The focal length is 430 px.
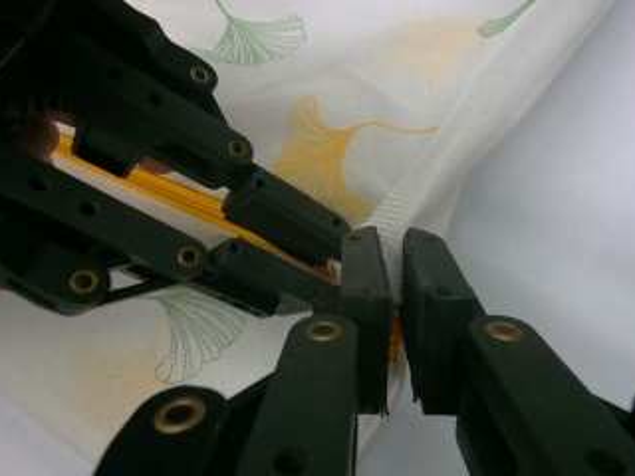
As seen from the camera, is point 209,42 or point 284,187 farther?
point 209,42

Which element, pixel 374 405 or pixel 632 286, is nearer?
pixel 374 405

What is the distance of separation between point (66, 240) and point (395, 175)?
107mm

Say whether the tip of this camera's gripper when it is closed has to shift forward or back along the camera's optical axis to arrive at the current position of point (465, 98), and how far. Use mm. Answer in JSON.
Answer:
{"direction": "forward", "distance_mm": 22}

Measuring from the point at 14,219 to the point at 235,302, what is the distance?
0.189 ft

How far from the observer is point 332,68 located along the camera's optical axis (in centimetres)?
19.0

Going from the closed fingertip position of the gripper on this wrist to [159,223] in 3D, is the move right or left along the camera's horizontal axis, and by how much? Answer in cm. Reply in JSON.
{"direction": "left", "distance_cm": 5.6}

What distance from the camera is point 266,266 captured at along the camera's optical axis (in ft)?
0.412

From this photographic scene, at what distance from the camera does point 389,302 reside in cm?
7.6

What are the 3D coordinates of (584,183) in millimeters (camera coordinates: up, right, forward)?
(20, 100, 153)

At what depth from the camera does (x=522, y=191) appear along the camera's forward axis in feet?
0.514

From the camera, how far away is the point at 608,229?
0.480 feet

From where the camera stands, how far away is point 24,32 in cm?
9.8

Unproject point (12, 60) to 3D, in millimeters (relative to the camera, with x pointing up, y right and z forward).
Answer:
(38, -65, 98)

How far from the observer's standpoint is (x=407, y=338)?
0.087 metres

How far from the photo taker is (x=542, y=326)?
141 mm

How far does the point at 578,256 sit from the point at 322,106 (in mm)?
115

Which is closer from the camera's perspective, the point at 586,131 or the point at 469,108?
the point at 469,108

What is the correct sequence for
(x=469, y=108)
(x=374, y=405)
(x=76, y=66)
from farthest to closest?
1. (x=469, y=108)
2. (x=76, y=66)
3. (x=374, y=405)

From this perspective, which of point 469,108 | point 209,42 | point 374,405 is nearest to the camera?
point 374,405

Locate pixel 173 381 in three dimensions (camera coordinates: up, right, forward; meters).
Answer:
(-0.051, -0.051, 0.158)

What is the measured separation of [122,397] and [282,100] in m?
0.131

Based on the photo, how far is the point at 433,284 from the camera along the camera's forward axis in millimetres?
77

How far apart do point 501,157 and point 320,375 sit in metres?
0.134

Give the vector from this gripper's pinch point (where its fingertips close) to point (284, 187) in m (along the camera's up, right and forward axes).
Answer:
(0.021, -0.027, 0.016)

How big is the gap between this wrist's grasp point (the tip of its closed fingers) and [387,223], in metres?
0.011
